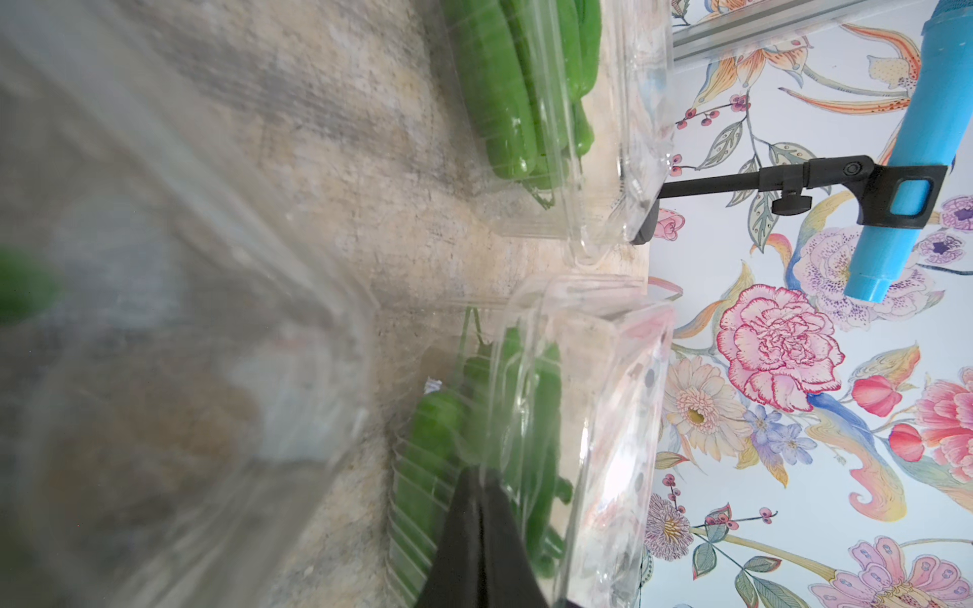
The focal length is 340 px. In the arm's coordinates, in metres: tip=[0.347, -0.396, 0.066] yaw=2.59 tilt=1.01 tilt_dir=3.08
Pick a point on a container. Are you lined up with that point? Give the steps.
Container: at (187, 330)
Going straight down, the gripper lands at: (368, 438)
Error right in the image: about -0.049 m
Error up in the image: about 0.044 m
Image right, in the arm's axes = (cos(yaw), sin(yaw)) = (cos(2.59), sin(2.59)) = (-0.852, 0.524)
Image up, in the arm's axes = (-sin(yaw), cos(yaw)) = (-0.524, -0.852)
Move = error right * image right + error up * image up = -0.049 * (-0.852, 0.524) + 0.044 * (-0.524, -0.852) = (0.019, -0.063) m
Goal = tip + move = (0.347, -0.396) + (0.019, -0.063) = (0.366, -0.459) m
Distance to move = sqrt(0.019^2 + (-0.063)^2) = 0.066 m
Lined up (within 0.02 m)? 0.066 >= 0.02, so no
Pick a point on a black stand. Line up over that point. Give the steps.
Black stand: at (873, 182)
Going straight down, the gripper lands at: (368, 438)
Error right in the image: about 0.363 m
Error up in the image: about 0.128 m
Image right, in the arm's axes = (cos(yaw), sin(yaw)) = (cos(2.59), sin(2.59)) = (-0.852, 0.524)
Image up, in the arm's axes = (-sin(yaw), cos(yaw)) = (-0.524, -0.852)
Move = error right * image right + error up * image up = 0.363 * (-0.852, 0.524) + 0.128 * (-0.524, -0.852) = (-0.376, 0.081) m
Goal = tip + move = (0.347, -0.396) + (-0.376, 0.081) = (-0.029, -0.315) m
Distance to move = sqrt((-0.376)^2 + 0.081^2) = 0.385 m
Already lined up (within 0.02 m)? 0.385 >= 0.02, so no
